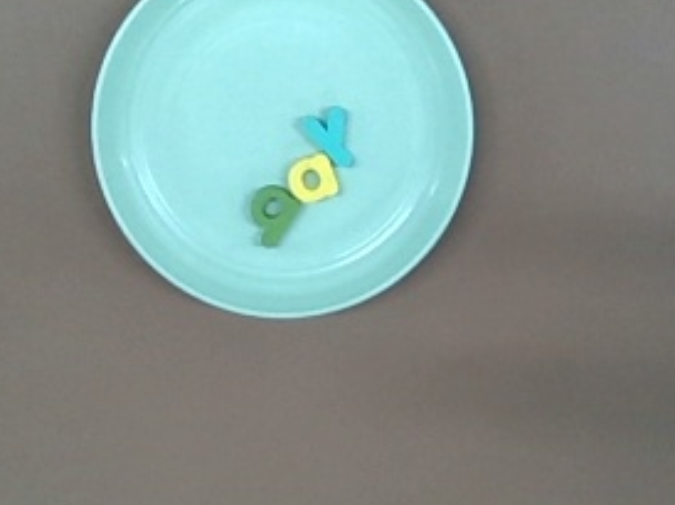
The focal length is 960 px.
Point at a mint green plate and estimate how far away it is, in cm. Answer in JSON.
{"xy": [277, 30], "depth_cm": 50.3}
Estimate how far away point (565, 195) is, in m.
0.53
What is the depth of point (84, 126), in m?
0.53
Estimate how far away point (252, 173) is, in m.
0.52
